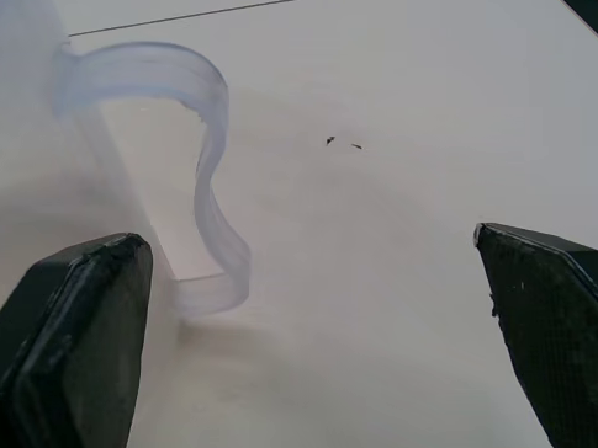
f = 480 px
closer one? the spot at [213, 393] / the spot at [86, 433]
Tell me briefly.
Answer:
The spot at [86, 433] is closer.
i need the depth for the spot at [19, 304]
Report lengths in centimeters. A rough figure will do. Tell me briefly.
Answer:
Depth: 6 cm.
Checking: how far is the spot at [589, 256] from my camera right now in centimeters? A rough figure will do. Tell me briefly.
Answer:
About 7 cm.
depth of the spot at [68, 277]
Report lengths in centimeters. A rough figure will do. Tell me briefly.
Answer:
Maybe 7 cm.
